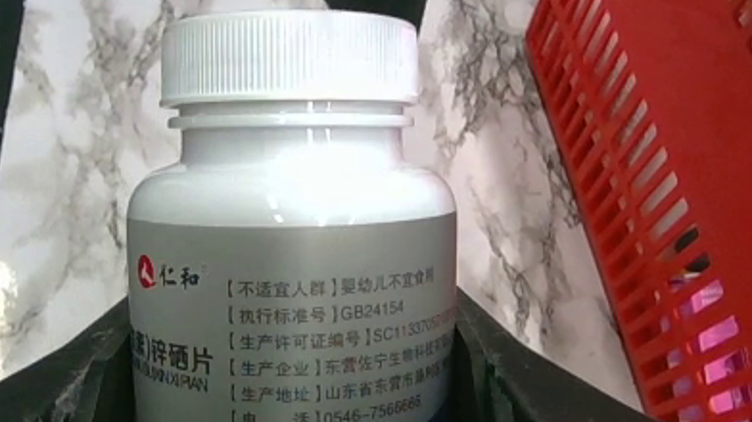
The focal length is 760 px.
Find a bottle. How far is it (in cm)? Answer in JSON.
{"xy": [292, 375], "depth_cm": 9.5}
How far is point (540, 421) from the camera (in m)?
0.080
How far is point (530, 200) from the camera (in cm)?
48.9
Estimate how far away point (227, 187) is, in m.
0.097
